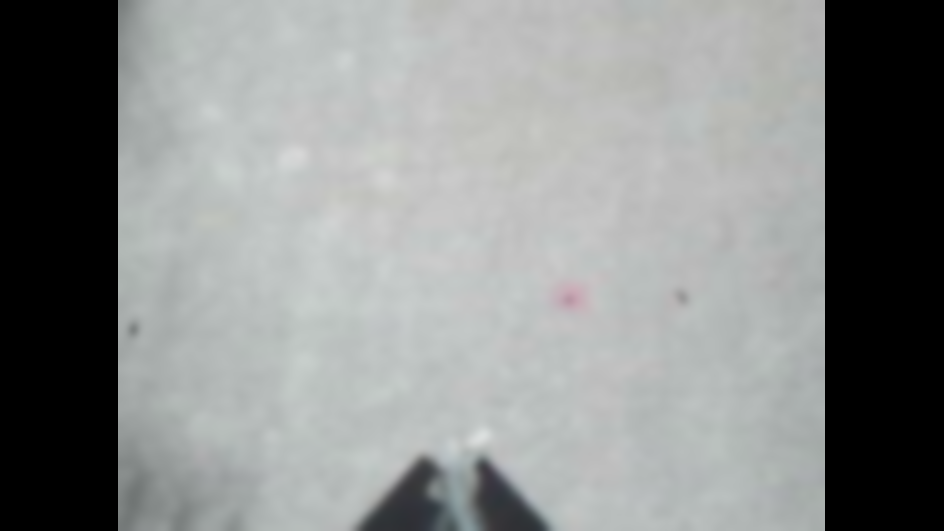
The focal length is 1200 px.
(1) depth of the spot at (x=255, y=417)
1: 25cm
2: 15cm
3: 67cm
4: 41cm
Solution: 4
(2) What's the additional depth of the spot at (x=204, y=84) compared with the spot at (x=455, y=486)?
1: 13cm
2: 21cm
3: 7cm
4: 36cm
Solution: 4
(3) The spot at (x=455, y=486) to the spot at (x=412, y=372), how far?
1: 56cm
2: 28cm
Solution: 2
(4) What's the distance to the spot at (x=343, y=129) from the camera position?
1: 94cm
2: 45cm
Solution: 2
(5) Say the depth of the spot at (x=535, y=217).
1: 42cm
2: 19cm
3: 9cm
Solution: 1
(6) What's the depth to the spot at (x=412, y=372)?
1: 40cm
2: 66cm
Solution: 1
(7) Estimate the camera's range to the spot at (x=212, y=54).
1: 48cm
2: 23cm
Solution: 1
